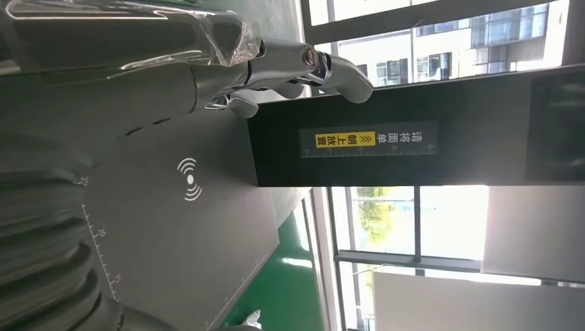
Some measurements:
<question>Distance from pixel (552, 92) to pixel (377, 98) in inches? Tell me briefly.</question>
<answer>Around 7.1 inches.</answer>
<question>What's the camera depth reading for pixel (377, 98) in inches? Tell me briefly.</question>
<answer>14.8 inches.</answer>
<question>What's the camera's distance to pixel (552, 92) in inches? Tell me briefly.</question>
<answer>Somewhere near 12.3 inches.</answer>
